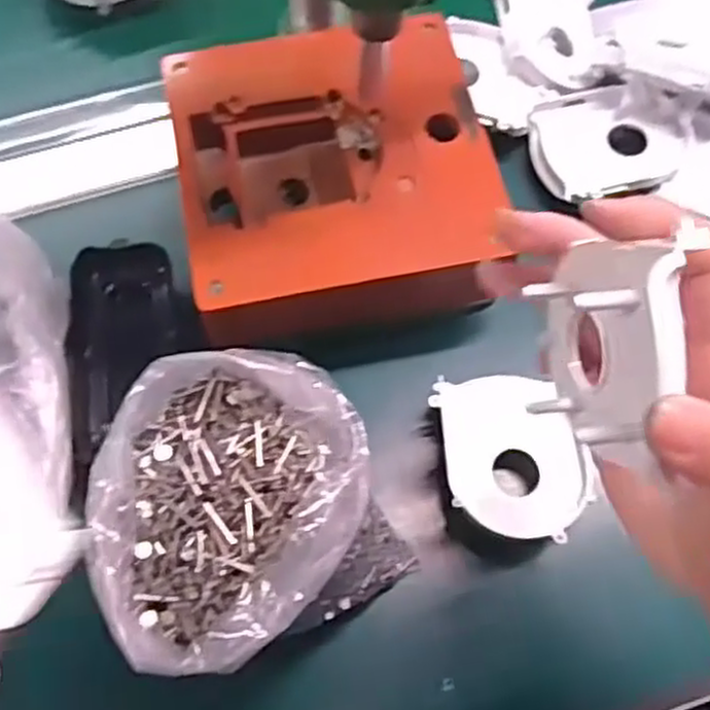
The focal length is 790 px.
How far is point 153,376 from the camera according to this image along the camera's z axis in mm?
291

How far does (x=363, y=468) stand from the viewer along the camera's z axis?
11.76 inches

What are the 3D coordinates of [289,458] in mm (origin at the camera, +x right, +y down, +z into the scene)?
(-25, 40, 304)

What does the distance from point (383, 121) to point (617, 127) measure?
154mm

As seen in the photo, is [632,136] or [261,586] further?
[632,136]

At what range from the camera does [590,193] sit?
17.08 inches

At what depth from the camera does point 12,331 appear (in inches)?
14.38

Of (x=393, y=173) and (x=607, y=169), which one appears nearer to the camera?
(x=393, y=173)

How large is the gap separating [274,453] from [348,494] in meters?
0.035

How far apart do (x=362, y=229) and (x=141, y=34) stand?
50.01 inches

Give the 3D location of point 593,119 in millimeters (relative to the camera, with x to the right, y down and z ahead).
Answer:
(135, -133, 456)

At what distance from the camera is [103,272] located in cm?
41.6

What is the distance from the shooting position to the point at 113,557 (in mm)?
275

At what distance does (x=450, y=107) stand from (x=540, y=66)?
0.102 m

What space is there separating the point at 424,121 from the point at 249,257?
111 millimetres

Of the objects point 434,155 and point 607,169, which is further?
point 607,169

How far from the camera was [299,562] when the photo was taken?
0.283 m

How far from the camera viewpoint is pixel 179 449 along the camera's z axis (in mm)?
307

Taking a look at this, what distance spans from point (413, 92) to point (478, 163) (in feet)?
0.164

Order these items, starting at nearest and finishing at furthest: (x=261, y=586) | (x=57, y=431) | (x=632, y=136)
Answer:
1. (x=261, y=586)
2. (x=57, y=431)
3. (x=632, y=136)

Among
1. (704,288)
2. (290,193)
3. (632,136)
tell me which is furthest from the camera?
(632,136)

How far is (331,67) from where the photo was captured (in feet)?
1.310

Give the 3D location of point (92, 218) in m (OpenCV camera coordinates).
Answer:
(-0.147, -0.076, 0.438)
